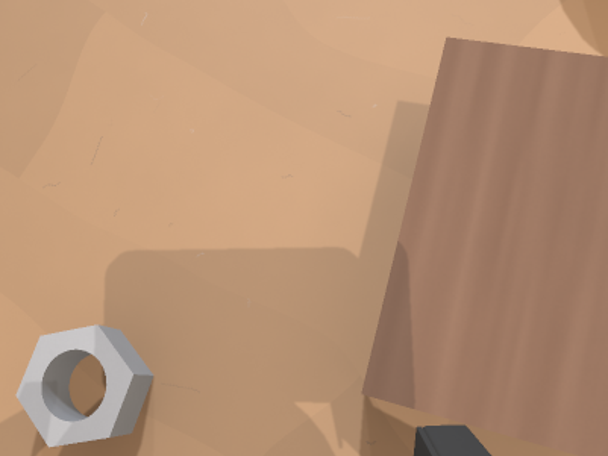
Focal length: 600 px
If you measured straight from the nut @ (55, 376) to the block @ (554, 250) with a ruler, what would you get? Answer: about 0.167 meters
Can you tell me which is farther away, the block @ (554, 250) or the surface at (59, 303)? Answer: the surface at (59, 303)
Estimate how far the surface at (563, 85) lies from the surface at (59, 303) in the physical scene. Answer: about 0.185 meters
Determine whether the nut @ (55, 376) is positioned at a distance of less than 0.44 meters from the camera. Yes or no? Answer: yes
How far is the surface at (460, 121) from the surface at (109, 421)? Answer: about 0.143 meters
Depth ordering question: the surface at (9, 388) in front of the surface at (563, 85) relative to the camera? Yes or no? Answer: no
